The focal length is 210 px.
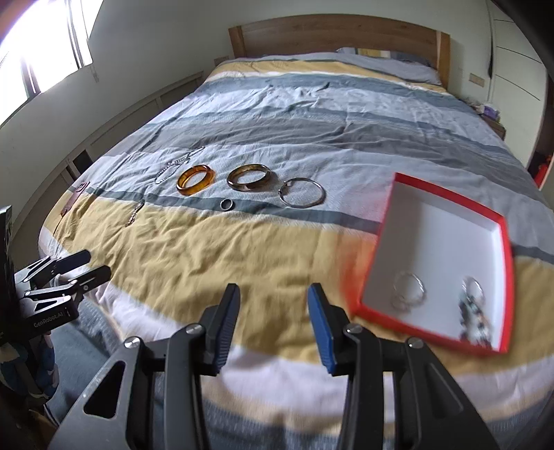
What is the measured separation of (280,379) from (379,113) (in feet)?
2.238

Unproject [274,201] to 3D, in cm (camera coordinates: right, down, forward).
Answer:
(0.0, -4.7, 31.4)

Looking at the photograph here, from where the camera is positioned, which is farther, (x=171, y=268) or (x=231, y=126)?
(x=231, y=126)

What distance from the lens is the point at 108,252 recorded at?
0.992 ft

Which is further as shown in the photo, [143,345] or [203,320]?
[203,320]

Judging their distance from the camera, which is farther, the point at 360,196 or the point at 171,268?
the point at 360,196

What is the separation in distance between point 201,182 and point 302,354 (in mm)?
324

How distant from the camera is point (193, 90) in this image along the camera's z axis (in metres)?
1.686

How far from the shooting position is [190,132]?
0.565 metres

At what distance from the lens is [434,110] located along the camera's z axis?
0.539 m

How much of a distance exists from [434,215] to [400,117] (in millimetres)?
421

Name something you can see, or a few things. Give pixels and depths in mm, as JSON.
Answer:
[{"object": "bedspread", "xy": [194, 249], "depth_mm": 273}]

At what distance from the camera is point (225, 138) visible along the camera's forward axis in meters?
0.486

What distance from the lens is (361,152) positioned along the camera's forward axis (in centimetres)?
37.2

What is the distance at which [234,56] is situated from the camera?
4.674ft

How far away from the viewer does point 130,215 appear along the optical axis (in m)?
0.364

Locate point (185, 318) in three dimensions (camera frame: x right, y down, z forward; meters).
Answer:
(-0.101, 0.098, 0.213)

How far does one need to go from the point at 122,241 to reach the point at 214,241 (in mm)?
191
